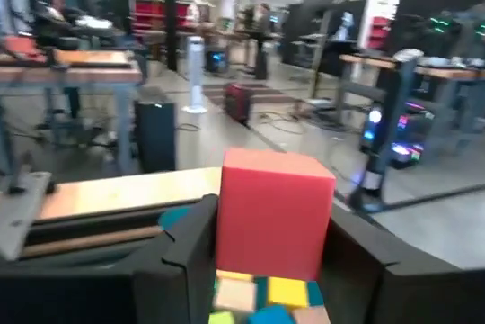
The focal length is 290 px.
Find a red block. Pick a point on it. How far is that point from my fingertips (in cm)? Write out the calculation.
Where the fingertips would meet: at (256, 211), depth ~ 10.9 cm
Red block: at (278, 184), depth ~ 8.2 cm
Ahead = object depth - fingertip depth = 8.2 - 10.9 = -2.7 cm
Right of the fingertips ~ 0.3 cm
Down from the fingertips ~ -1.2 cm
Total distance = sqrt(ahead**2 + right**2 + down**2) = sqrt((-2.7)**2 + 0.3**2 + (-1.2)**2) = 3.0 cm
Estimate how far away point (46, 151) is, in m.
2.07
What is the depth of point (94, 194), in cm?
41.1
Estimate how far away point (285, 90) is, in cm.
439.5
